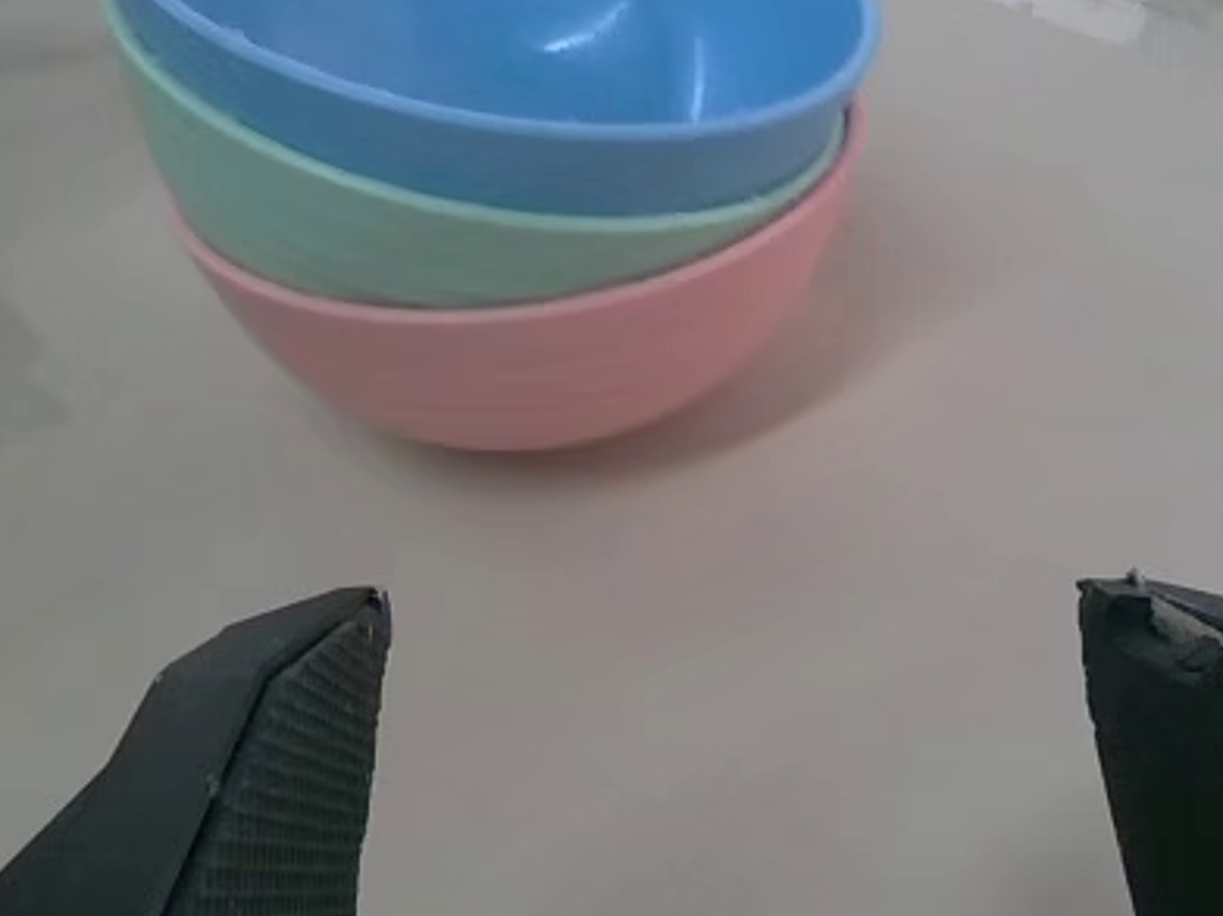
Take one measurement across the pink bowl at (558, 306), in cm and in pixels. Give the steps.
Real span ≈ 9.5 cm
Endpoints: (274, 356), (819, 262)
Apparent span = √((819 - 274)² + (356 - 262)²) = 553 px
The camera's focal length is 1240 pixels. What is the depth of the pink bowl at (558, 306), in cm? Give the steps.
Distance = focal length · real span / apparent span = 1240 · 9.5 / 553 = 21.3 cm
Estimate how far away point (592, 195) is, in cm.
17.9
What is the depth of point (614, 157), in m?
0.176
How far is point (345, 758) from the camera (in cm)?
9.0
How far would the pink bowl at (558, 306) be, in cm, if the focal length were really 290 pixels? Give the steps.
Distance = focal length · real span / apparent span = 290 · 9.5 / 553 = 5.0 cm
